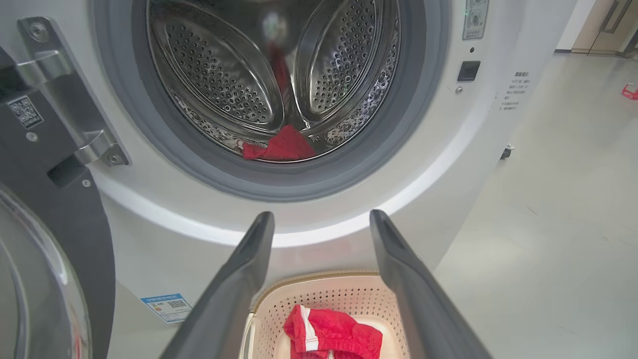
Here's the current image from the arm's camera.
If you measured straight from pixel (250, 157) to pixel (120, 60) with a ruler, what would you get, in cm?
17.5 centimetres
How far off is pixel (94, 90) from pixel (54, 335), in cm?
20.0 centimetres
Let me know the depth of pixel (120, 60). Measure in cm.
19.8 centimetres
Of pixel (54, 335) and pixel (349, 247), which lies nearer to the camera?
Pixel (54, 335)
Check whether the distance from the camera to pixel (250, 157) is below 20 centimetres. Return a boolean.
False
So how far away from us is pixel (68, 151) in this picture, in cm?
19.4 centimetres
